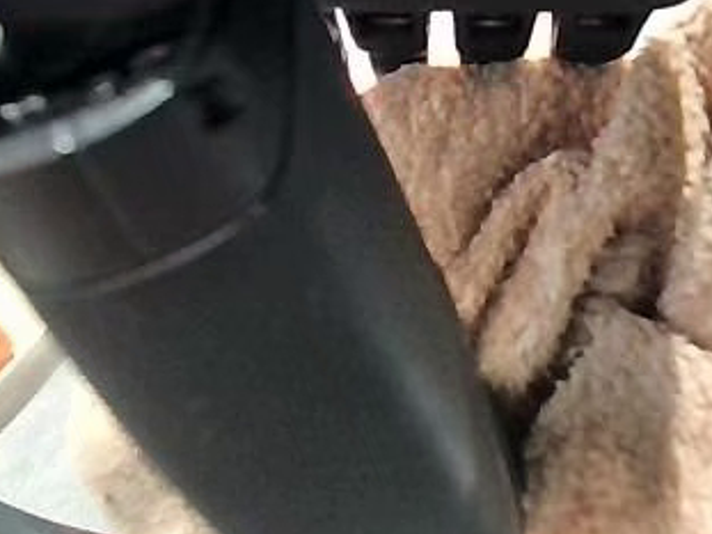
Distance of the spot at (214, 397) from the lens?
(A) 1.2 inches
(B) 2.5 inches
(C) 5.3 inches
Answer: (B)
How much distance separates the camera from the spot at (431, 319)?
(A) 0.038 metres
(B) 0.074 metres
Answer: (B)
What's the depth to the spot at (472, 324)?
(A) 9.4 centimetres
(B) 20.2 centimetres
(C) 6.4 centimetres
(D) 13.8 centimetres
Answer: (A)
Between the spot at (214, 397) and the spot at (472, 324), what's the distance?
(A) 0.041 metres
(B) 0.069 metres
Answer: (A)
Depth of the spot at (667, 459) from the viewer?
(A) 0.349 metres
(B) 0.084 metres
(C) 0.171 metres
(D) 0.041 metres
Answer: (B)
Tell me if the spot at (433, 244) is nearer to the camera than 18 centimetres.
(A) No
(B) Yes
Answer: (B)
